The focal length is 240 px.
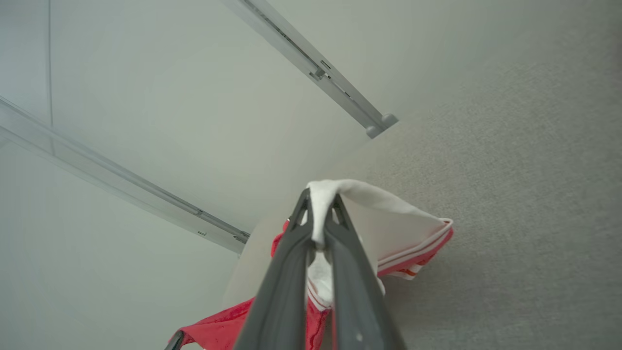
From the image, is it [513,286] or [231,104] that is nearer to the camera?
[513,286]

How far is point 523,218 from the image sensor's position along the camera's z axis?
201 mm

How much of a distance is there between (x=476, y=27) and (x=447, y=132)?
42.0 cm

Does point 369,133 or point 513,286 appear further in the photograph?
point 369,133

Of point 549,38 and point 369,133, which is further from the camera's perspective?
point 369,133

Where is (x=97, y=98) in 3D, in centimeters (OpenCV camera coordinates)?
(-82.4, -30.1, 90.9)

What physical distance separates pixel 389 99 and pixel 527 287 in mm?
642

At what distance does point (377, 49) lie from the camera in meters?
0.644

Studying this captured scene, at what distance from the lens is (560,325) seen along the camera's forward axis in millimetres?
148

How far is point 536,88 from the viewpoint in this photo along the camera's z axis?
0.881 feet

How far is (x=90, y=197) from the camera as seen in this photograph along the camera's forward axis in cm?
98.1

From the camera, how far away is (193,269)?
1.131m

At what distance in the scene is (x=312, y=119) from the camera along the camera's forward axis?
0.828 m

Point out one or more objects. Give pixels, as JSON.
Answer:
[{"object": "white sleeve", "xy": [369, 204]}]

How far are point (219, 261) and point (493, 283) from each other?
119.8cm

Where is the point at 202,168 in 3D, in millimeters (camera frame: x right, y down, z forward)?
(-474, -32, 1072)

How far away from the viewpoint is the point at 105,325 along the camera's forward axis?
1006mm

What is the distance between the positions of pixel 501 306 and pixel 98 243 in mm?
1342
